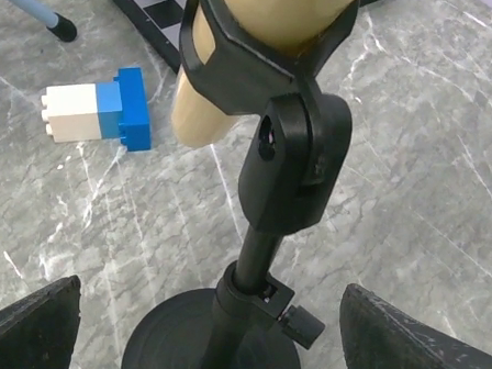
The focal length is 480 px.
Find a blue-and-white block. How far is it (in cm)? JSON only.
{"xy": [92, 111], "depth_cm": 37.0}
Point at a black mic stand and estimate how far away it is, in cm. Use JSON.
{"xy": [209, 366], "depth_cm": 27.8}
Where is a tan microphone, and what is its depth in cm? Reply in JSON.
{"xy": [283, 1], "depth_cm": 10.1}
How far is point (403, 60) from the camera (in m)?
0.492
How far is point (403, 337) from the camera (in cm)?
9.8
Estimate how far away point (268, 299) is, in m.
0.179
